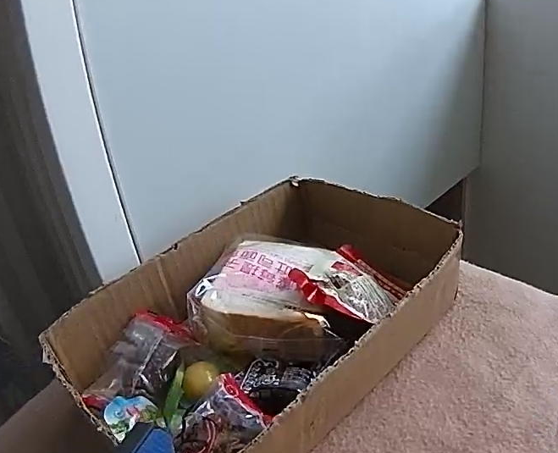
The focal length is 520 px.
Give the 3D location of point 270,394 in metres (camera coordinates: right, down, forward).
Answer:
(-0.006, 0.095, 0.287)

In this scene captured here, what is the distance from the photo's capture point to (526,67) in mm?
715

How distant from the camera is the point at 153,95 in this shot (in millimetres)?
390

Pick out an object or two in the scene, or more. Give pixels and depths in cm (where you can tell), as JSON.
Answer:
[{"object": "white cabinet", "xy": [269, 31], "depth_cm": 45.4}, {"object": "cardboard box", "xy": [278, 395]}, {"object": "red-and-white packet", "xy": [350, 285], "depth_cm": 33.1}]

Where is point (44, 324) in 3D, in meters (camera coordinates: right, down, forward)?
(-0.249, 0.094, 0.502)

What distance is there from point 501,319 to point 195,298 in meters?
0.215

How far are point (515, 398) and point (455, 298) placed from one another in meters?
0.106

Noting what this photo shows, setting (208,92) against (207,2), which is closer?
(207,2)

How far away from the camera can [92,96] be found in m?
0.353

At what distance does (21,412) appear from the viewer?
1.110ft

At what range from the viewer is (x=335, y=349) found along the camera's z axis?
303 mm

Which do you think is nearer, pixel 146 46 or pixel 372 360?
pixel 372 360

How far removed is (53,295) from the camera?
502 mm

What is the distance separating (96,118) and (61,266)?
7.89 inches

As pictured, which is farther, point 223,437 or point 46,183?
point 46,183

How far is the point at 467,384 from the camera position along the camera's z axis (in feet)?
0.998

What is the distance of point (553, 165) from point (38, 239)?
2.396 feet

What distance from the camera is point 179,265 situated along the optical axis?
1.271ft
